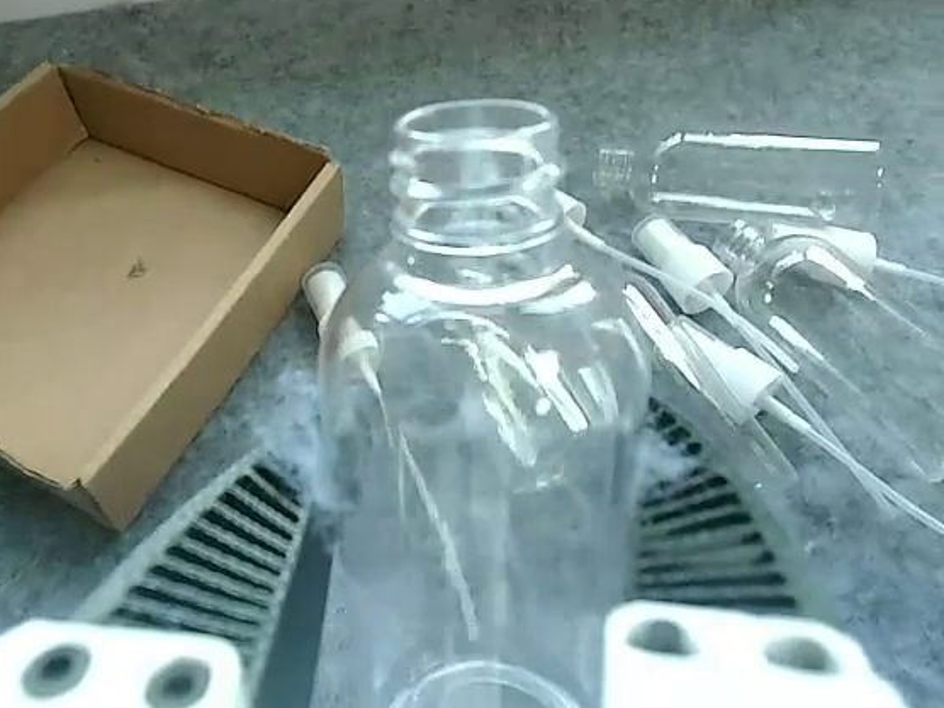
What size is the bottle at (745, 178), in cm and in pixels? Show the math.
True size ≈ 12.9 cm
Edge pixels: (595, 172), (881, 184)
Apparent size = √((881 - 595)² + (184 - 172)²) = 286 px
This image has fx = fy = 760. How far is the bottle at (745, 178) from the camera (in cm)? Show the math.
Depth = focal length × true size / apparent size = 760 × 12.9 / 286 = 34.3 cm
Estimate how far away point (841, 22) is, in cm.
42.4
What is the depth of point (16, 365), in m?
0.30
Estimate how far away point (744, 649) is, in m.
0.07
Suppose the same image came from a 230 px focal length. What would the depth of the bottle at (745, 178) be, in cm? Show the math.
Depth = focal length × true size / apparent size = 230 × 12.9 / 286 = 10.4 cm
